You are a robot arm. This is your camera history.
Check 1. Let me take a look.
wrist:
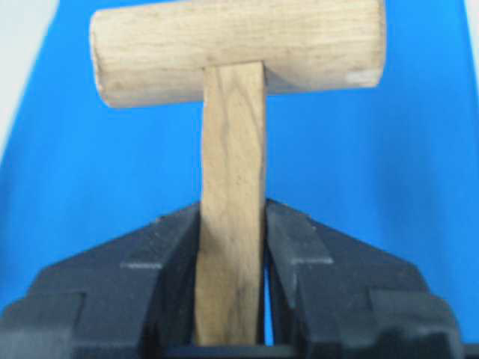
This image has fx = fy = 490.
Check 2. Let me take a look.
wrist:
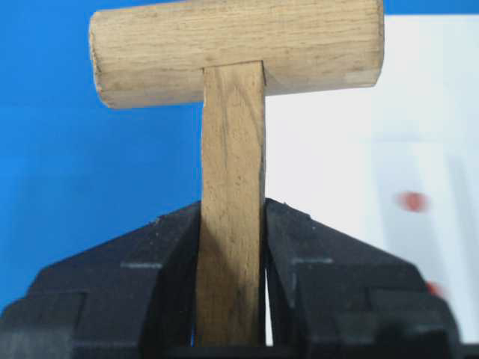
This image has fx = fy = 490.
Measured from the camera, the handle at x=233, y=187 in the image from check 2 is 14 cm away.
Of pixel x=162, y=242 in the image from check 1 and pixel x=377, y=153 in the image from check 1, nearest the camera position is pixel x=162, y=242 in the image from check 1.
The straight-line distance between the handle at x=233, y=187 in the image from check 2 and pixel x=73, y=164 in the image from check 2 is 25 cm.
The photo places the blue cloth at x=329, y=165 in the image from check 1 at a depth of 27 cm.
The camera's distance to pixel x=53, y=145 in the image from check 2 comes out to 37 cm.
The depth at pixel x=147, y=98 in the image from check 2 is 16 cm.
